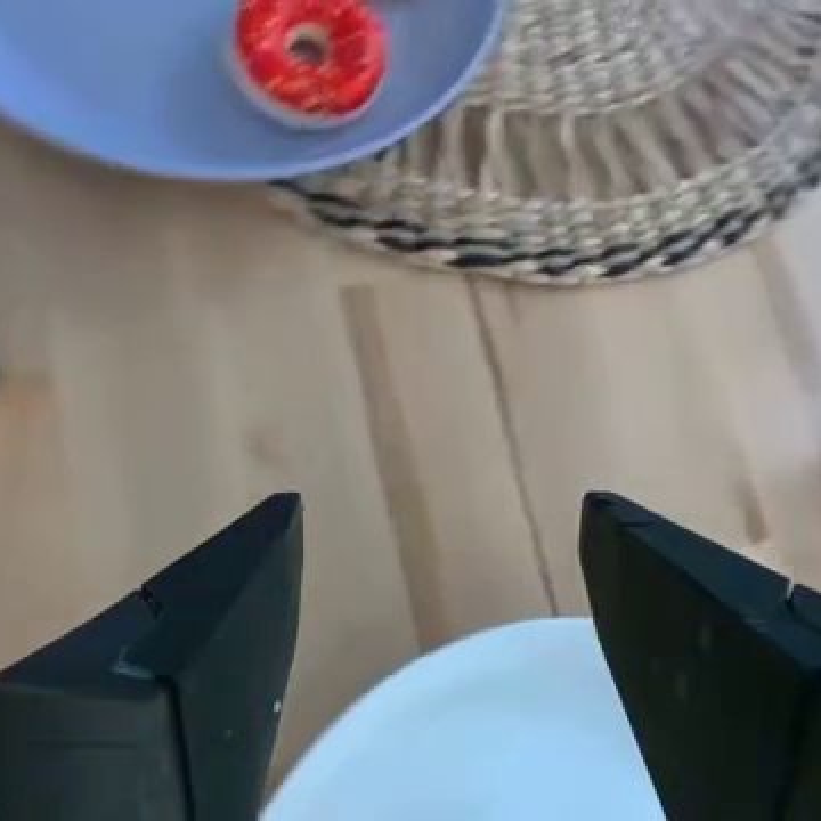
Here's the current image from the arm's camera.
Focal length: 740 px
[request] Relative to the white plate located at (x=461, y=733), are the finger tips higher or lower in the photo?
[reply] Higher
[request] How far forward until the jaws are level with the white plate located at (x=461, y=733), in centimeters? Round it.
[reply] Around 7cm
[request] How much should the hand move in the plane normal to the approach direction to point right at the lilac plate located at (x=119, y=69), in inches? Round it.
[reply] Left: 4in, up: 3in
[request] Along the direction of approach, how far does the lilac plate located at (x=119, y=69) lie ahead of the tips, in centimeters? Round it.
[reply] Around 15cm
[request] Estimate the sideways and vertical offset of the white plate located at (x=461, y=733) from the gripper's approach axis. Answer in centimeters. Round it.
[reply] Right: 1cm, down: 11cm
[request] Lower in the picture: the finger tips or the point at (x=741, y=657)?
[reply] The point at (x=741, y=657)
